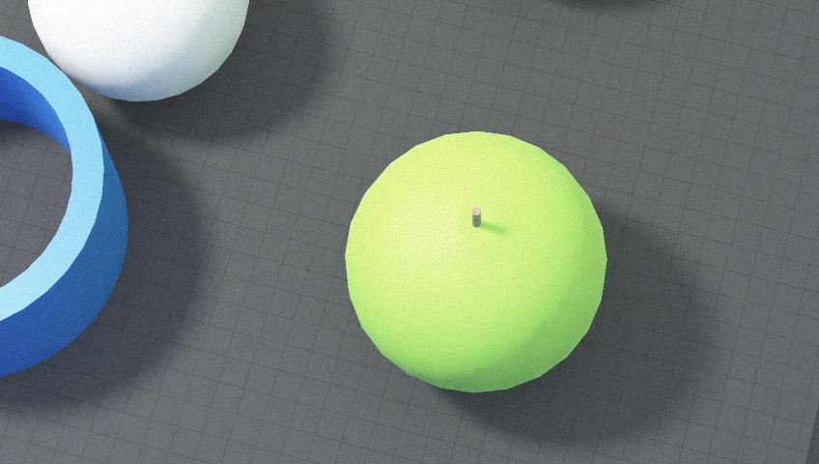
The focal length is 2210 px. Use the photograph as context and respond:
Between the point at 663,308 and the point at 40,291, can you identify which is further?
the point at 663,308

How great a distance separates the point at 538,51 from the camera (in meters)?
0.694

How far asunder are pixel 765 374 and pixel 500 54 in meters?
0.130

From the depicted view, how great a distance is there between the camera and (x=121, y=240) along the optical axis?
66.7 centimetres

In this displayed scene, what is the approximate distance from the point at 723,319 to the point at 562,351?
0.068 meters

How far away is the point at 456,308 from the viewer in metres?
0.601

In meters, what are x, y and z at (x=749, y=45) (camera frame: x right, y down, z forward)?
(0.107, -0.058, 0.693)

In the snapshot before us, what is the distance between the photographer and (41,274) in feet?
2.045

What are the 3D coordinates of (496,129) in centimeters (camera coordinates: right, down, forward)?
(2.7, -3.2, 68.6)

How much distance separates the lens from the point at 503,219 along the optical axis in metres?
0.603

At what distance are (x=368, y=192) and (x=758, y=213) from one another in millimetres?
127

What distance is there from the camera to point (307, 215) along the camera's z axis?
678 millimetres

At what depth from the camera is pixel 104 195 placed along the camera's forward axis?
0.635 metres

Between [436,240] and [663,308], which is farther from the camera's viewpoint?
[663,308]

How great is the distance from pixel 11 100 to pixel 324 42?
9.9cm

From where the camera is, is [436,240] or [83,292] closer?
[436,240]

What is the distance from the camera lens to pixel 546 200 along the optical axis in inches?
24.01

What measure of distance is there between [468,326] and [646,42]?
138 mm

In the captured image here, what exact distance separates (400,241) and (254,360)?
80 millimetres

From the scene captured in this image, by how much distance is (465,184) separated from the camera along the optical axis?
60.8 cm

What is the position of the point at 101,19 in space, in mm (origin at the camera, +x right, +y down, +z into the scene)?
(-89, -61, 637)
